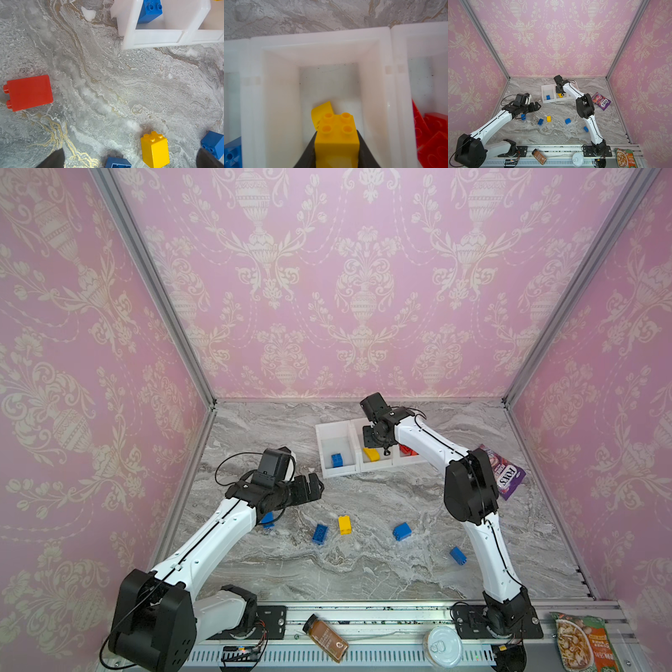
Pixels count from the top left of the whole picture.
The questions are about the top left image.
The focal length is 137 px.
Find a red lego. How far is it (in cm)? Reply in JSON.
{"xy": [28, 93], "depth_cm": 15.3}
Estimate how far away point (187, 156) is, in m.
0.285
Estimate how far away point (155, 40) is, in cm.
20.9
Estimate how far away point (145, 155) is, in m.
0.225
